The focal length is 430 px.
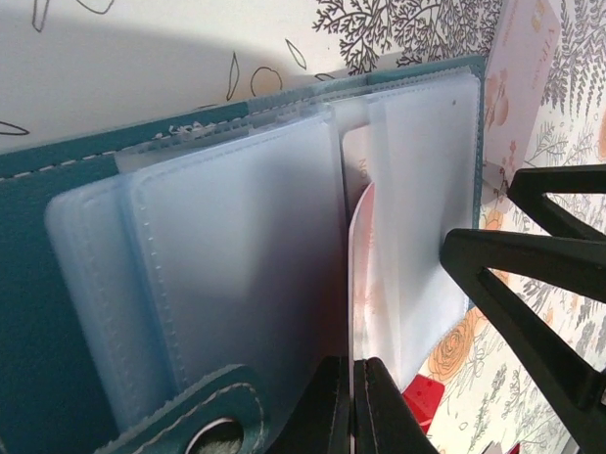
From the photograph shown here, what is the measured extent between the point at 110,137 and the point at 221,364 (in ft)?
0.177

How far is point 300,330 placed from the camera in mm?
116

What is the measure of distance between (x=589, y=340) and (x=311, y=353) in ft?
1.252

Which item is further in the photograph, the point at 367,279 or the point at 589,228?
the point at 589,228

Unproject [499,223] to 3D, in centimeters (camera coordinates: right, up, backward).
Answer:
(9.3, 0.2, -19.1)

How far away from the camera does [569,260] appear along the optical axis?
0.106 metres

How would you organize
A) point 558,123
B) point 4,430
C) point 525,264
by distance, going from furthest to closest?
1. point 558,123
2. point 525,264
3. point 4,430

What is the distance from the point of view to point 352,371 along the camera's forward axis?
8.4 centimetres

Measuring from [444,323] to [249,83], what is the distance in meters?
0.121

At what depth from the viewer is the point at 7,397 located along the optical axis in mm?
73

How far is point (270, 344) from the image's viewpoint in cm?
10.9

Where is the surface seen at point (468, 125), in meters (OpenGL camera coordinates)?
(0.062, 0.038, -0.153)

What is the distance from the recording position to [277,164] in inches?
3.99

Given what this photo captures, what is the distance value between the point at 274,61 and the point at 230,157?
0.081 ft

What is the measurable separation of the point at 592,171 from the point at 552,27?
0.252 ft

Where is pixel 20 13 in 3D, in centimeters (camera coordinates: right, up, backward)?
(-4.2, 3.2, -6.8)

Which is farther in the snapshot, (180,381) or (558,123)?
(558,123)

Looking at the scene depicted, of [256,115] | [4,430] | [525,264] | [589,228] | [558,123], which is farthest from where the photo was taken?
[558,123]

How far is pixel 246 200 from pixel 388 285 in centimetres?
6.0

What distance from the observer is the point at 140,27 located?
78mm

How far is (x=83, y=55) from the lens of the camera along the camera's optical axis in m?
0.074

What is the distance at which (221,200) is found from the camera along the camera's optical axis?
9.3 centimetres

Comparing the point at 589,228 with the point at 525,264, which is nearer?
the point at 525,264
